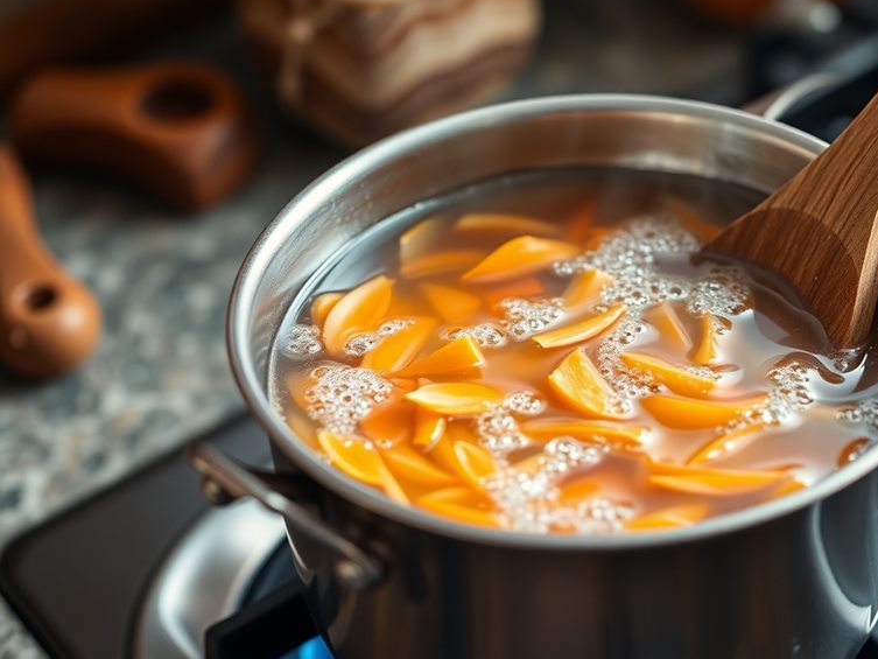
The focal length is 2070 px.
Depth of the orange ginger slice @ (717, 481) from the viewer?
A: 38.9 centimetres
B: 56.8 centimetres
C: 18.3 centimetres
D: 26.7 centimetres
Answer:
B
Checking: how far is the pot handle @ (276, 500) from the orange ginger slice @ (717, 481)?
A: 12.5 centimetres
B: 27.4 centimetres
Answer:
A
If I drew a straight line from the surface at (717, 165) to the surface at (596, 285), how long would it be?
A: 3.2 centimetres
B: 5.5 centimetres
C: 16.2 centimetres
D: 9.5 centimetres
Answer:
B
